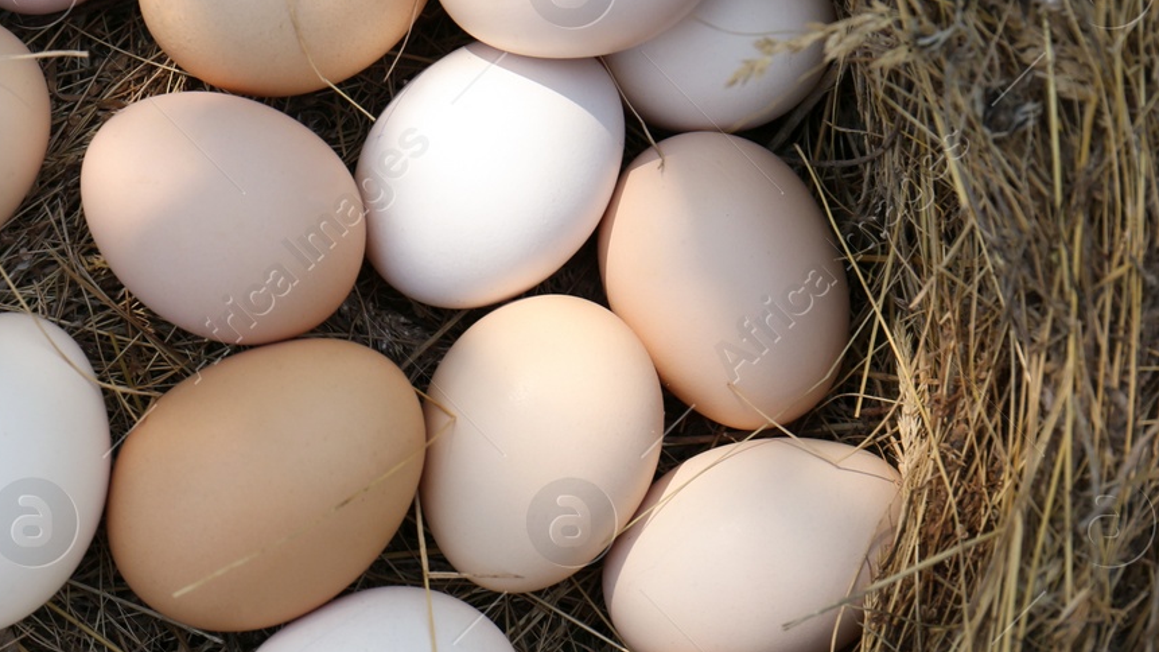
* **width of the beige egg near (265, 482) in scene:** 44 mm.
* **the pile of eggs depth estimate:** 345 mm.
